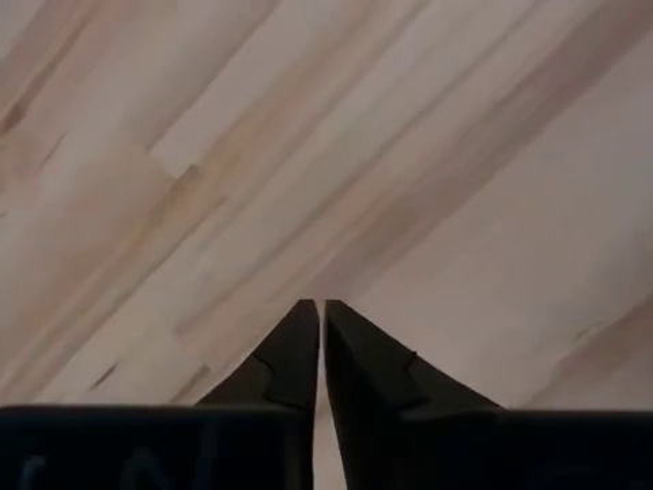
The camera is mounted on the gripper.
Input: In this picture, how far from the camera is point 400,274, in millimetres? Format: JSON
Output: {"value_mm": 241}
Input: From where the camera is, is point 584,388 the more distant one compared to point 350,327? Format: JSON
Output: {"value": true}
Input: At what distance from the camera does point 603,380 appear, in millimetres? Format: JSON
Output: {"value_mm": 256}
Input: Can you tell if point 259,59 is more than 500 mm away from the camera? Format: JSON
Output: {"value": false}
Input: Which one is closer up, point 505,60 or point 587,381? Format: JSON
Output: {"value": "point 505,60"}
